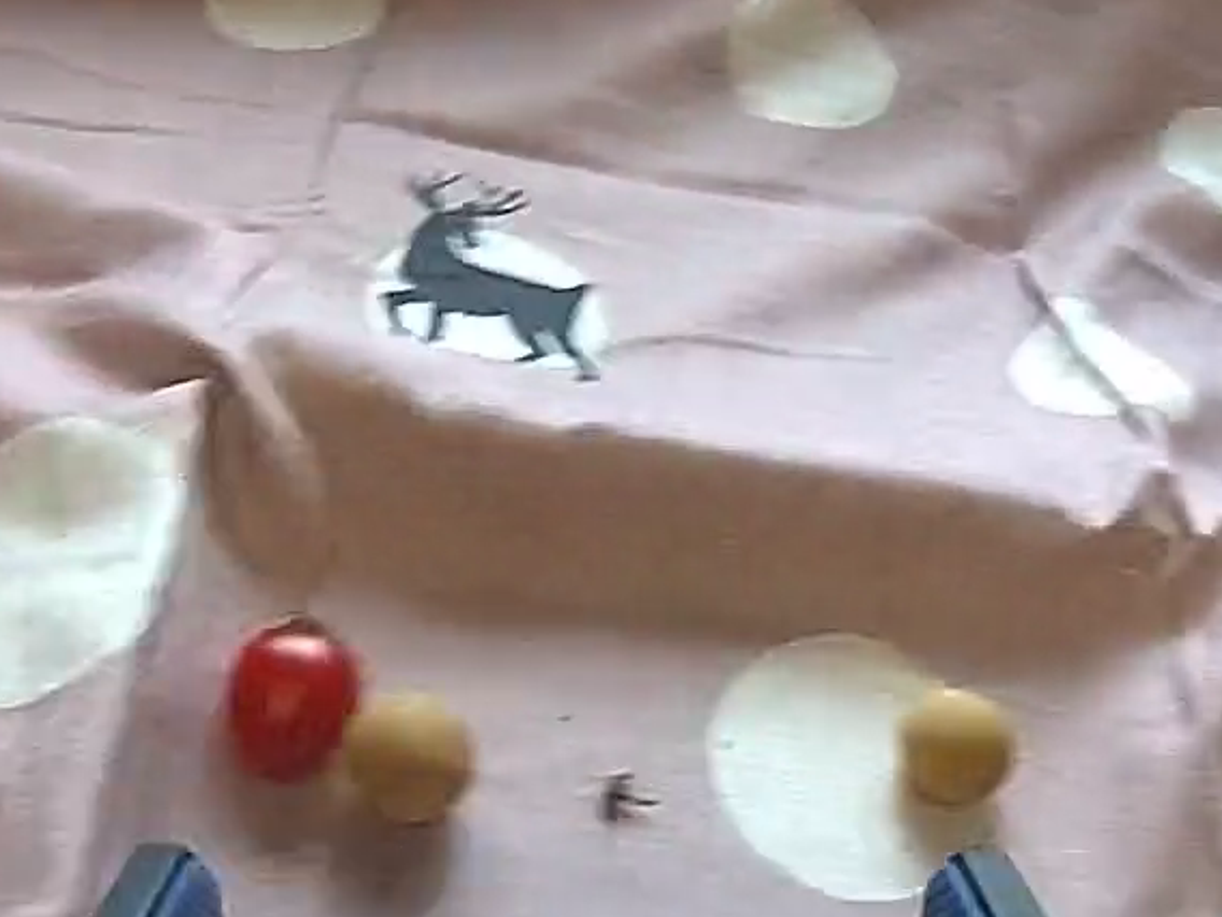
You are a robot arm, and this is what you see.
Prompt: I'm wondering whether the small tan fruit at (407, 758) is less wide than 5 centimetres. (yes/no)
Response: Yes.

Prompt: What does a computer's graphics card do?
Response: It produces the images that are shown on the computer's screen.

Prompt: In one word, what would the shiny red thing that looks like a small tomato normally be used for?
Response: Eating

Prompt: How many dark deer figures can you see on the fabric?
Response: There is one dark deer figure.

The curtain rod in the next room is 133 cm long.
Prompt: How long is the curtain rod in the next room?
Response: 133 cm

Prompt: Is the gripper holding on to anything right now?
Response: No, the gripper is open and isn't holding anything.

